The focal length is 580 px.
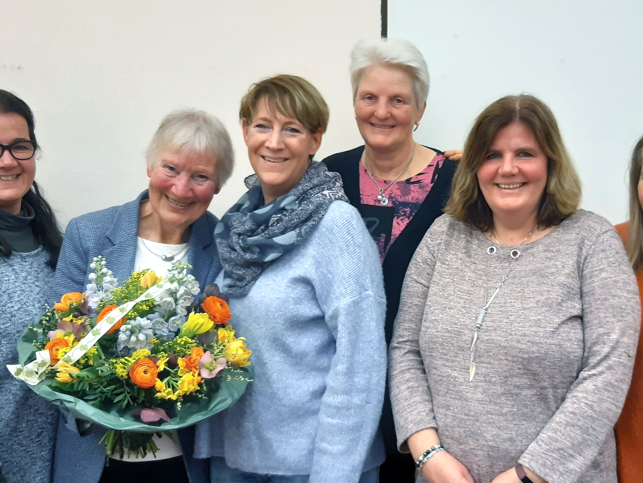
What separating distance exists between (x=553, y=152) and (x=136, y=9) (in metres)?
1.79

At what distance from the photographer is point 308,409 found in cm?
145

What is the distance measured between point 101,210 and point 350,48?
1.15 meters

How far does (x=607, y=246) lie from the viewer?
1338 mm

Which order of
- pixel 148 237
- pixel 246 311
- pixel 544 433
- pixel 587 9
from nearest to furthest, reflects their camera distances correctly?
pixel 544 433 < pixel 246 311 < pixel 148 237 < pixel 587 9

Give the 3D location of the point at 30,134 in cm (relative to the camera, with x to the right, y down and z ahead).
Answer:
(-86, -32, 178)

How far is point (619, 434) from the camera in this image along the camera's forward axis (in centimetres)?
146

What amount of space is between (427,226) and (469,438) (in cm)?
65

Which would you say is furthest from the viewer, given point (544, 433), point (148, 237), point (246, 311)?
point (148, 237)

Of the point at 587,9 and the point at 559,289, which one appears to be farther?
the point at 587,9

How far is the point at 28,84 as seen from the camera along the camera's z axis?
7.89 ft

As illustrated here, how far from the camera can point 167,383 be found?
134 centimetres

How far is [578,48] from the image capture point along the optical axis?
2312 mm

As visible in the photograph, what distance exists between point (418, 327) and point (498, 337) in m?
0.23

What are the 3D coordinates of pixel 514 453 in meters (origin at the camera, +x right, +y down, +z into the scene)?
(0.44, 0.48, 1.30)

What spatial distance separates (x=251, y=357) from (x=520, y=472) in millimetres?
687

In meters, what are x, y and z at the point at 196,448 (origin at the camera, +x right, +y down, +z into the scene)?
(-0.33, 0.54, 1.56)

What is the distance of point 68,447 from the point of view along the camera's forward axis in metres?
1.64

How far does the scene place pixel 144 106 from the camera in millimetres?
2430

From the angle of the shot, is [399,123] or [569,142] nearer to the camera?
[399,123]

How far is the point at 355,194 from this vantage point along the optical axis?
75.1 inches

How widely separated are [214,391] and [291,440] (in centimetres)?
23

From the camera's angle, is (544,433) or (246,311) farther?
(246,311)
